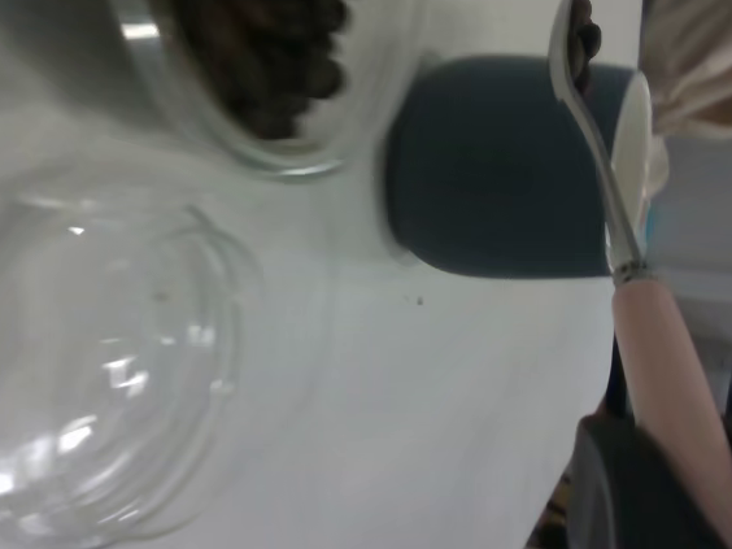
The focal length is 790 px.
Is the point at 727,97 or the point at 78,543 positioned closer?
the point at 78,543

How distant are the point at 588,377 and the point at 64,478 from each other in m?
0.63

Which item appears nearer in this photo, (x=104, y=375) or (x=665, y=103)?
(x=104, y=375)

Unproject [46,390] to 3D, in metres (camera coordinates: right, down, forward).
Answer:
(-0.074, 0.027, 0.183)

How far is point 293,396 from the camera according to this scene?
27.9 cm

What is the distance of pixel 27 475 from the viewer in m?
0.18

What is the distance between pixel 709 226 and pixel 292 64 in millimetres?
1328

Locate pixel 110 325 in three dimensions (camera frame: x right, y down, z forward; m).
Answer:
(-0.064, 0.013, 0.198)

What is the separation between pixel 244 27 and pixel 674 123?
1.02m

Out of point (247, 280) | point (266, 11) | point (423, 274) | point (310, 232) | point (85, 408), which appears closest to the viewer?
point (266, 11)

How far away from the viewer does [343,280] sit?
0.980 ft

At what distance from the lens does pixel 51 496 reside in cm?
18.8

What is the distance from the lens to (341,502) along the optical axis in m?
0.32

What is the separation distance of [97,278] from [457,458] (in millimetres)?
292

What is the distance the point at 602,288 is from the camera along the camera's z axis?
75.8 cm

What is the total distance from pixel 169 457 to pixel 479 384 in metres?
0.26

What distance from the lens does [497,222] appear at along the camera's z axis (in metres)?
0.29

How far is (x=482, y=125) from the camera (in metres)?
0.29

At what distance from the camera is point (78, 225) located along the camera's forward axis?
0.19 metres

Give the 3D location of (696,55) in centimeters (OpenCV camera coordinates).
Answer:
(38.0, -25.3, 93.7)

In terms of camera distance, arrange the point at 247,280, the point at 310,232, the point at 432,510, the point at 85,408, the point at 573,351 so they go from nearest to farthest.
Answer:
the point at 85,408 → the point at 247,280 → the point at 310,232 → the point at 432,510 → the point at 573,351

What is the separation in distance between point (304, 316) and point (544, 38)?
29.0 cm
